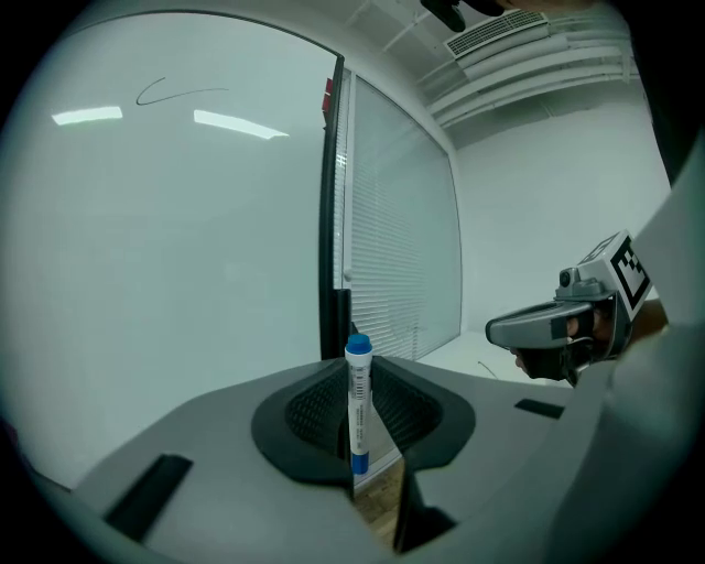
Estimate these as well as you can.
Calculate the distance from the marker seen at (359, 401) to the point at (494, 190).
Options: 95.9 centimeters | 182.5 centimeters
182.5 centimeters

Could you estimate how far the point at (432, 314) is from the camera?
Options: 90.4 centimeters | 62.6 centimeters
90.4 centimeters

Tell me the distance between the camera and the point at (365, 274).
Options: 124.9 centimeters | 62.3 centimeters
62.3 centimeters

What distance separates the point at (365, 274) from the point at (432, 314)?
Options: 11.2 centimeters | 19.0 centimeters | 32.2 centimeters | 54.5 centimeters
54.5 centimeters

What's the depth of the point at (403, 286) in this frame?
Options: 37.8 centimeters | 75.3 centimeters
75.3 centimeters

